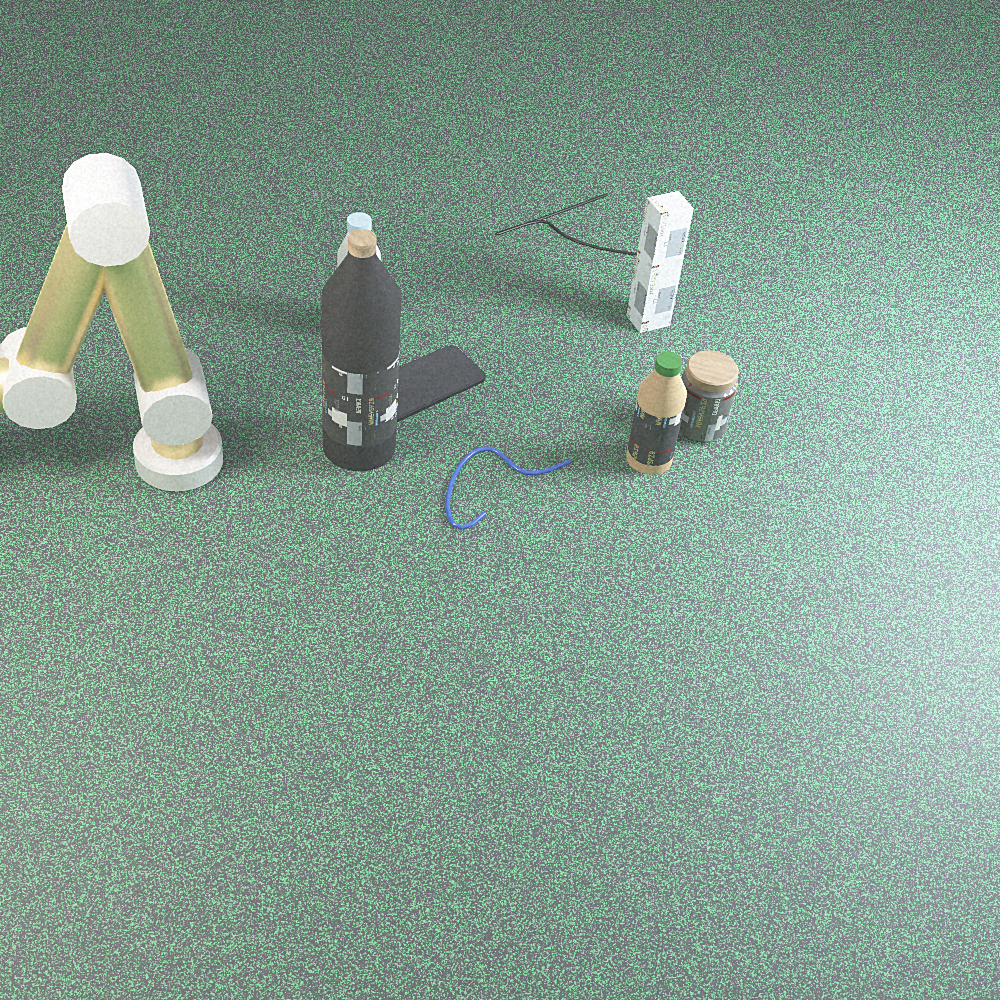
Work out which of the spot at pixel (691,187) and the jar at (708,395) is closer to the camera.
The jar at (708,395).

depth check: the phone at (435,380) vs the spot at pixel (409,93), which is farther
The spot at pixel (409,93).

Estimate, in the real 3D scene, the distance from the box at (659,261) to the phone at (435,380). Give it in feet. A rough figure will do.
Approx. 1 foot.

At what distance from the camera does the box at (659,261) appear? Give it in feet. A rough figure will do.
Approx. 7 feet.

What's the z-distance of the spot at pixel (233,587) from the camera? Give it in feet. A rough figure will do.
Approx. 6 feet.

